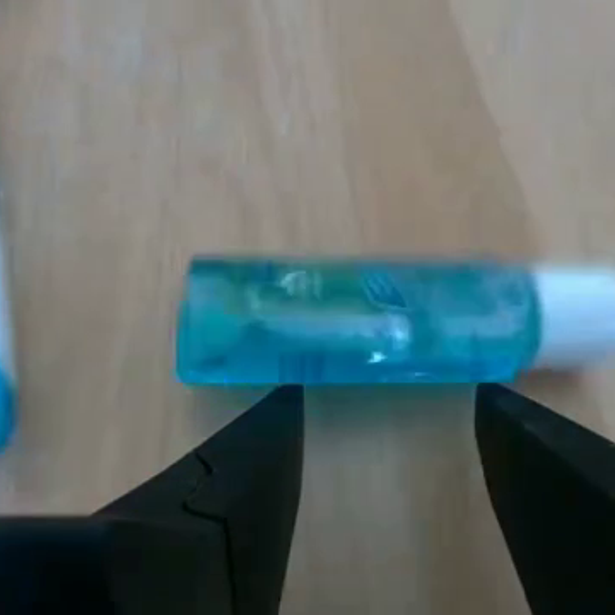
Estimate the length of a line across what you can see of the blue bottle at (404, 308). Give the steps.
Actual size ≈ 2.6 cm
Edge pixels: (404, 258), (404, 383)
Size in pixels = 383 - 258 = 125 px
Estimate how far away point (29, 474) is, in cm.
10.6
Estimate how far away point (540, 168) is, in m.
0.162
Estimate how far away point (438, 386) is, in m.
0.123
